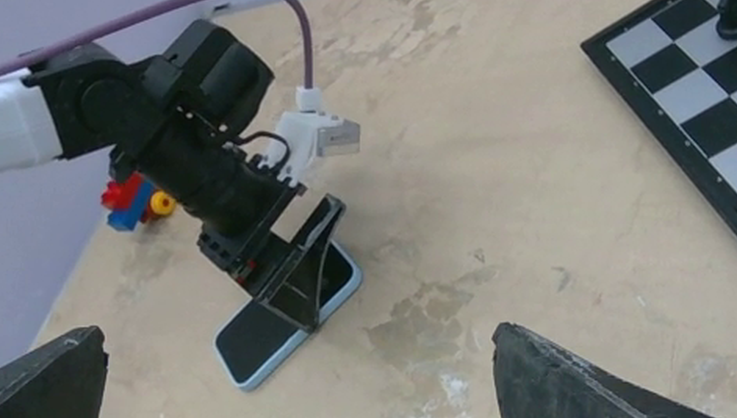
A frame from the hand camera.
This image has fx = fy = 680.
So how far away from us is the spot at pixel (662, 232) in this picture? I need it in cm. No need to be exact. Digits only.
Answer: 48
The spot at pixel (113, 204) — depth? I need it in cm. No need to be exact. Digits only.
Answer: 75
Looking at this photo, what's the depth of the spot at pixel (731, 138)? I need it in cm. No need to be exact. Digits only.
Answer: 47
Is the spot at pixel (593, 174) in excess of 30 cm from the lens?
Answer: Yes.
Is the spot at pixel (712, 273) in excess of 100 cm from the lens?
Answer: No.
